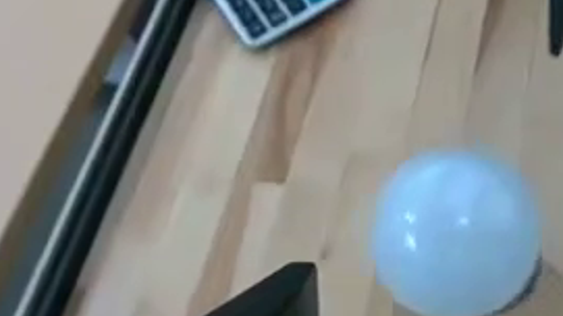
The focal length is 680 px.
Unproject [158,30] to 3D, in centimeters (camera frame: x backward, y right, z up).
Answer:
(-69.2, -11.4, 12.4)

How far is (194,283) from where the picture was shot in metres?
0.559

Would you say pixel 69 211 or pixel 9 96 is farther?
pixel 9 96

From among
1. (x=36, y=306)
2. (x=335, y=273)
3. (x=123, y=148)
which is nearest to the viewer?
(x=335, y=273)

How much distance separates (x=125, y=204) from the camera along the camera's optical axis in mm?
618

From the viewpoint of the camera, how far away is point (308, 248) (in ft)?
1.782

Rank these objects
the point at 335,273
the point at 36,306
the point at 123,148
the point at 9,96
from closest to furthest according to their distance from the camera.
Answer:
1. the point at 335,273
2. the point at 36,306
3. the point at 123,148
4. the point at 9,96

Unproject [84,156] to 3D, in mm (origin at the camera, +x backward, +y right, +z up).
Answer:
(-659, -174, 0)

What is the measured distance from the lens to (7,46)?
0.752 meters

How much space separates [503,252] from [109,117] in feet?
1.651

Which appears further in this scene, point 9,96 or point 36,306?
point 9,96

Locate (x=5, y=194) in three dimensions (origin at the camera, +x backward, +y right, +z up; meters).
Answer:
(-0.655, -0.239, -0.033)

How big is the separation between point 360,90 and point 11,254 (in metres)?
0.334

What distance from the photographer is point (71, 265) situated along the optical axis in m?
0.590

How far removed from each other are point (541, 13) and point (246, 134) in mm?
288

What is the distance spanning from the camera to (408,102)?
0.580 metres

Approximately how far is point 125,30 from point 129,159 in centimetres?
16.0

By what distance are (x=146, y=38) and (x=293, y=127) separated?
7.37 inches

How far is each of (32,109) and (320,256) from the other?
333 mm

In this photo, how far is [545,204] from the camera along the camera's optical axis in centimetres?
49.8

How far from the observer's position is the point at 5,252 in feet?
2.068

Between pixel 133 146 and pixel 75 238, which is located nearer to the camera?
pixel 75 238

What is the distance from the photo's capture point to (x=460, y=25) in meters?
0.604
